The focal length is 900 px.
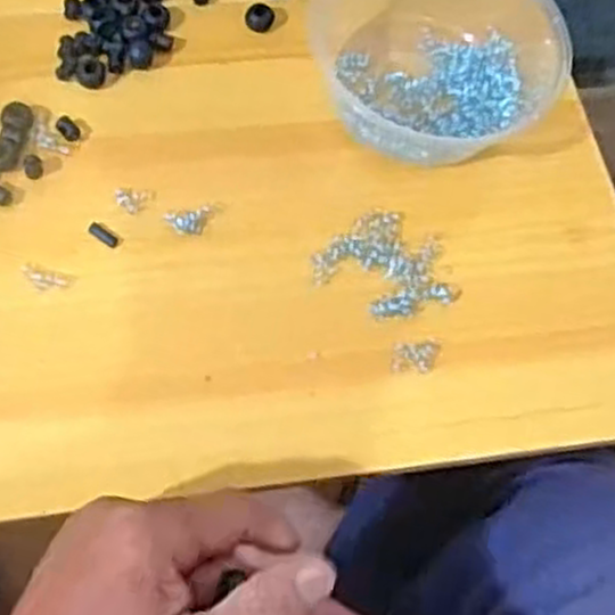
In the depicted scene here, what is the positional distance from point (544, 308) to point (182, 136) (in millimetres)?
216

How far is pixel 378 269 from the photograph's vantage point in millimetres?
478

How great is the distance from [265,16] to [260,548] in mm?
302

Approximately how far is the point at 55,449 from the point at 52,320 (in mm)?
63

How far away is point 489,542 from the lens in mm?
467

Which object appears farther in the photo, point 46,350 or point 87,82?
point 87,82

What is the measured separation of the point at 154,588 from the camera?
0.320 m

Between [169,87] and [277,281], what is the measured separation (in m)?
0.133

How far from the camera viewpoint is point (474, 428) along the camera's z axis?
45.9 cm

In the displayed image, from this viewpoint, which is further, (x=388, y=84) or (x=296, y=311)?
(x=388, y=84)

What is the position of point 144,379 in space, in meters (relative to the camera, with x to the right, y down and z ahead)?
(-0.081, 0.035, 0.442)

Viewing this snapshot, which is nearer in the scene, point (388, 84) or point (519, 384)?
point (519, 384)

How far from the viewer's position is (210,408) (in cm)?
44.4

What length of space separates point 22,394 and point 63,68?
0.609 ft

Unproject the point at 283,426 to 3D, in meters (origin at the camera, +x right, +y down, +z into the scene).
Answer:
(-0.013, 0.057, 0.447)

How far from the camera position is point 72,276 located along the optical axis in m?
0.451

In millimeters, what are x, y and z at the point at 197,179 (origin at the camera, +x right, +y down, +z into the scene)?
(-60, -70, 481)

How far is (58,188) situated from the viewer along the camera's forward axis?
464mm

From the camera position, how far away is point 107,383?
1.436 ft

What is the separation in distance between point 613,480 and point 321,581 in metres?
0.201

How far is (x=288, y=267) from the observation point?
0.471m
